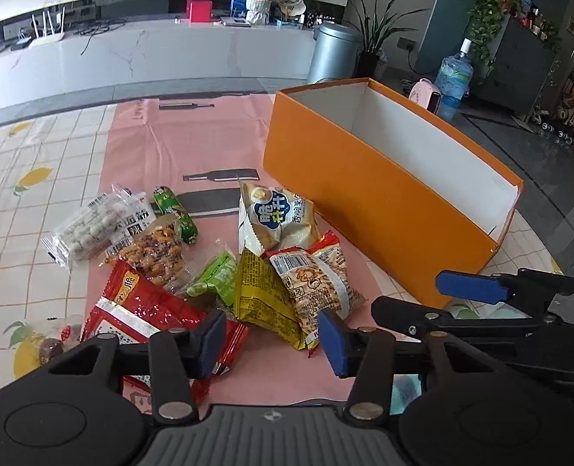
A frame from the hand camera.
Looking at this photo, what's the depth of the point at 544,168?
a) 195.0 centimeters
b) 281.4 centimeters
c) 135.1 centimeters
a
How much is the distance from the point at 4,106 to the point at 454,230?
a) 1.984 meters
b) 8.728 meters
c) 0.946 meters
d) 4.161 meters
a
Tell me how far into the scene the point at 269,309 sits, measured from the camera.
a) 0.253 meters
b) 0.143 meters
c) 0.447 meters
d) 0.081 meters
a
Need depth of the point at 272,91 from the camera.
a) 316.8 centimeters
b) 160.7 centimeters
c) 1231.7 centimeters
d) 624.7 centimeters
b
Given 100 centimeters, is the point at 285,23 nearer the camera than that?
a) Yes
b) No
b
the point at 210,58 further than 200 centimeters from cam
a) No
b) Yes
a
